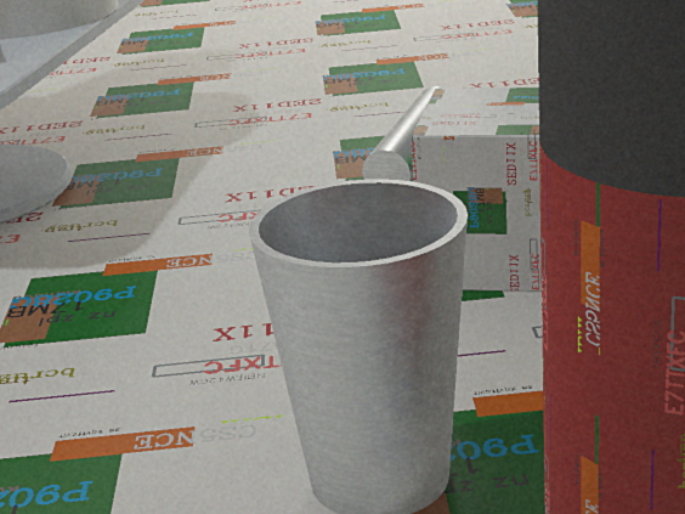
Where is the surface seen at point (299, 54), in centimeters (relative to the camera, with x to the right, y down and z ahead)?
(-3.2, -15.3, 93.1)

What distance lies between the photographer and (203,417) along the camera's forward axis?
0.47m

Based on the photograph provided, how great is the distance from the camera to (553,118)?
0.27m

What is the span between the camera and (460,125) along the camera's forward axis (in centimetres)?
53.2

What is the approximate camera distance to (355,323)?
36.5 centimetres

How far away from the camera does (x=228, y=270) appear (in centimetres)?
59.2

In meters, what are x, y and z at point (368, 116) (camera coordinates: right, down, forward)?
(0.017, -0.090, 0.785)

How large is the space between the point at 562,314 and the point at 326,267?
0.09 m

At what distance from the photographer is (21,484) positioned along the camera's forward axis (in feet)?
1.45

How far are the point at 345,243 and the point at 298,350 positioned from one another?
0.05 meters

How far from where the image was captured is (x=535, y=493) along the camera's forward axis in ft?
1.35

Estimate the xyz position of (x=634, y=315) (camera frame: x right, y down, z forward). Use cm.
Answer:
(6.3, 1.3, 26.6)

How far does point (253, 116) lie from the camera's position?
804 mm

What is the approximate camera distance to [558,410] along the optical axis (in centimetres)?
29.9
